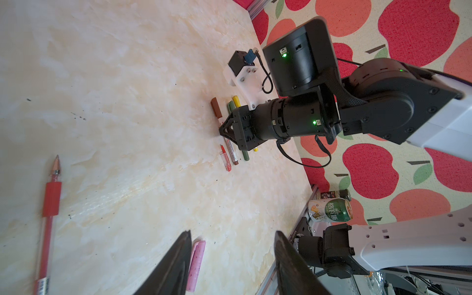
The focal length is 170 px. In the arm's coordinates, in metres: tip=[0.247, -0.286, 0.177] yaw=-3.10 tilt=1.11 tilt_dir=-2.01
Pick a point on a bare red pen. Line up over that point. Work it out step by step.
Bare red pen: pixel (48, 204)
Spot straight below the gripper: (136, 235)
Error right in the picture ≈ -0.084 m
Error up in the picture ≈ 0.026 m
Picture right, in the arm's axes = (cos(yaw), sin(yaw)) = (cos(-3.10), sin(-3.10)) = (-0.999, -0.042)
Picture up, in the arm's axes = (-sin(yaw), cos(yaw)) = (0.042, -0.999)
Move = error right · picture right + error up · picture up = -0.084 · (-0.999, -0.042) + 0.026 · (0.042, -0.999) = (0.085, -0.022) m
Goal = tip + move = (0.247, -0.286) + (0.085, -0.022) = (0.332, -0.308) m
Distance to move = √(0.085² + (-0.022)²) = 0.088 m
Lined up before the move (within 0.02 m)? 0.088 ≥ 0.02, so no
